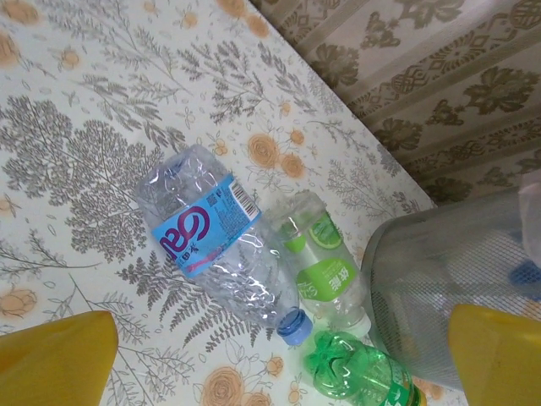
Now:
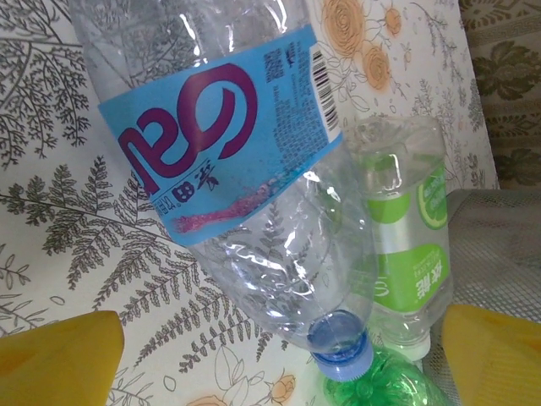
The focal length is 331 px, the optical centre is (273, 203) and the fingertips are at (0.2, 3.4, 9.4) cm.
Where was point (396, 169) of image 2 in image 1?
[293, 223]
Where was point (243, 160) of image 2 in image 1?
[207, 239]
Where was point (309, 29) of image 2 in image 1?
[226, 179]
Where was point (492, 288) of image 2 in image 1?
[407, 279]
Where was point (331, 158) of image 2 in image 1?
[253, 228]
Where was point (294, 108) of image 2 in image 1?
[227, 212]
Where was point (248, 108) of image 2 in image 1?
[205, 219]
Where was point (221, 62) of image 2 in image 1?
[190, 206]
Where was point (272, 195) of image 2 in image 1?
[223, 250]
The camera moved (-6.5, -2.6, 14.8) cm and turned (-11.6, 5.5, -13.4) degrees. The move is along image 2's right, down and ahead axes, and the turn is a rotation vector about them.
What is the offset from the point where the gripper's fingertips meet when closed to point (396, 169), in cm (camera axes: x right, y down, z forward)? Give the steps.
In image 1: (293, 223)
Lens distortion: small
With the camera's turn undone = (293, 223) rotated by (11.6, -5.5, 13.4) degrees = (264, 157)
Parallax in x = 264 - 396 = -132 px
Pixels from centre = 264 - 273 = -9 px
Depth = (focal length × move right - pixels from centre × move ahead) / parallax = (331 × (-6.5) - (-9) × 14.8) / (-132) = (-2151.5 - (-133.2)) / (-132) = -2018.3 / (-132) = 15.3 cm
Right of the camera = (x - centre x) × depth / focal length = (396 - 273) × 15.3 / 331 = 5.7 cm
Down from the camera = (y - centre y) × depth / focal length = (169 - 203) × 15.3 / 331 = -1.6 cm
From the fingertips = (right, down, depth) - fingertips = (5.7, -1.6, 15.3) - (0.2, 3.4, 9.4) = (5.5, -5.0, 5.9) cm
Between the fingers? no
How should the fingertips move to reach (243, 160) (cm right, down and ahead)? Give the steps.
In image 1: (207, 239)
Lens distortion: small
With the camera's turn undone = (207, 239) rotated by (11.6, -5.5, 13.4) degrees = (174, 152)
Parallax in x = 174 - 243 = -69 px
Pixels from centre = 174 - 273 = -99 px
Depth = (focal length × move right - pixels from centre × move ahead) / parallax = (331 × (-6.5) - (-99) × 14.8) / (-69) = (-2151.5 - (-1465.2)) / (-69) = -686.3 / (-69) = 9.9 cm
Right of the camera = (x - centre x) × depth / focal length = (243 - 273) × 9.9 / 331 = -0.9 cm
Down from the camera = (y - centre y) × depth / focal length = (160 - 203) × 9.9 / 331 = -1.3 cm
From the fingertips = (right, down, depth) - fingertips = (-0.9, -1.3, 9.9) - (0.2, 3.4, 9.4) = (-1.1, -4.7, 0.5) cm
Between the fingers? no
